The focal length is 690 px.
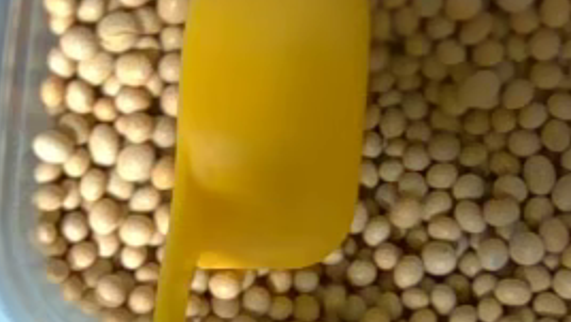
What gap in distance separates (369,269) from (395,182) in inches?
0.75

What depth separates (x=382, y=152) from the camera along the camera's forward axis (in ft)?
0.498

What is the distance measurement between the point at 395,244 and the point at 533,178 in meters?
0.030

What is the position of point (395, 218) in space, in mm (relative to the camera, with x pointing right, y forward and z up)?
(22, 152, -12)

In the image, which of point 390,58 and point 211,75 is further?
point 390,58

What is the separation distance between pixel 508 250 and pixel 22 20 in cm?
10.9

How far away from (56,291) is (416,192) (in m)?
0.077

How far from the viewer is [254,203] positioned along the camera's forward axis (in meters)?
0.120

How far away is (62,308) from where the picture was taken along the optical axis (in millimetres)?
131

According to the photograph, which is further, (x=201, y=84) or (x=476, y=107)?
(x=476, y=107)

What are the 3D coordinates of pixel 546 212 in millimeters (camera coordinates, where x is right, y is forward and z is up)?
(53, 156, -11)

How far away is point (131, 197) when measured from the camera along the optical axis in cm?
14.0

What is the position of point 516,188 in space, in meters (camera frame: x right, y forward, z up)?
(0.046, 0.155, -0.006)

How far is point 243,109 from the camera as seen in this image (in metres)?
0.119

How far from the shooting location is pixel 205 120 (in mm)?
117

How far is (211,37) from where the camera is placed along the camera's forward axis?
4.75 inches

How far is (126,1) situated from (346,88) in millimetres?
47

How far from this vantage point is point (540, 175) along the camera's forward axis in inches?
6.09

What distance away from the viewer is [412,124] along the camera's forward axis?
0.152 m
